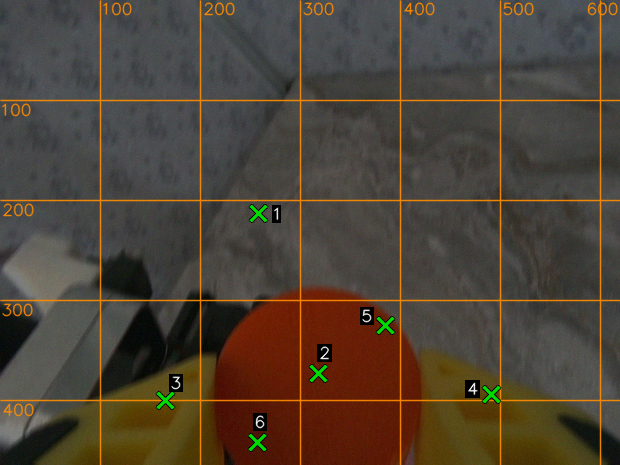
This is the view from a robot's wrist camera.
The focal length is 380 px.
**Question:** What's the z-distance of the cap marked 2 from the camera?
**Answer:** I'd say 3.3 inches.

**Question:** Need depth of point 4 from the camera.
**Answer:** I'd say 2.8 inches.

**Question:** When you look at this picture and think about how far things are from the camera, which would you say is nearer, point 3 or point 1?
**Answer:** Going with point 3.

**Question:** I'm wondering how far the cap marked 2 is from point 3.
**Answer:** The distance is about 1.2 inches.

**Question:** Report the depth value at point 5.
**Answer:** It's 3.5 inches away.

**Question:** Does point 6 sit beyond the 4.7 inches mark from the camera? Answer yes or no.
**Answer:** no

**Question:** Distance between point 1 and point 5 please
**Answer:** Roughly 23.0 inches in a straight line.

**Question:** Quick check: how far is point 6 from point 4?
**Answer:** Looks like 1.9 inches.

